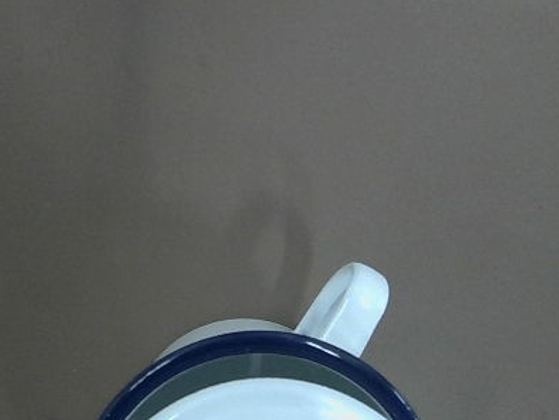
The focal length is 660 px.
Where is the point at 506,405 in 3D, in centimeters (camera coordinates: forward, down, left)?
(29.4, 8.6, -10.0)

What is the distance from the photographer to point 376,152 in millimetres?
295

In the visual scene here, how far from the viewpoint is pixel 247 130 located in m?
0.290

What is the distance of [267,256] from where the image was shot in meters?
0.287

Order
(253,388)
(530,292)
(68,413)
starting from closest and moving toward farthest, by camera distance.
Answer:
1. (253,388)
2. (68,413)
3. (530,292)

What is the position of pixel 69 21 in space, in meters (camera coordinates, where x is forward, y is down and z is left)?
(0.284, -0.081, 0.091)

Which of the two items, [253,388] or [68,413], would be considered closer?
[253,388]

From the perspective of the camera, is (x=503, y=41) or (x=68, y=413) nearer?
(x=68, y=413)

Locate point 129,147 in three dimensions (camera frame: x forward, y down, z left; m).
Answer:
(0.284, -0.027, 0.065)

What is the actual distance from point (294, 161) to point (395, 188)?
46mm

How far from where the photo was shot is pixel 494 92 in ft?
0.989

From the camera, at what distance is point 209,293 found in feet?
0.930

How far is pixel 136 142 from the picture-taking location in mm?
284

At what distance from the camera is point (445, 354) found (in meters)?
0.293

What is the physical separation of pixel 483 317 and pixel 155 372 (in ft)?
0.568

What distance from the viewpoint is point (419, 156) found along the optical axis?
29.7 centimetres

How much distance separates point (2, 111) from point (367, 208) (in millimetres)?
164

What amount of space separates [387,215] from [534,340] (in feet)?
0.281

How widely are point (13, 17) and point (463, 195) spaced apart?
0.693 ft

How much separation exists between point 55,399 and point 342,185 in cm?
15.5

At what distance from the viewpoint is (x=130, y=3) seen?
0.943ft

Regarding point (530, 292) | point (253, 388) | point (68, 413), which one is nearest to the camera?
point (253, 388)
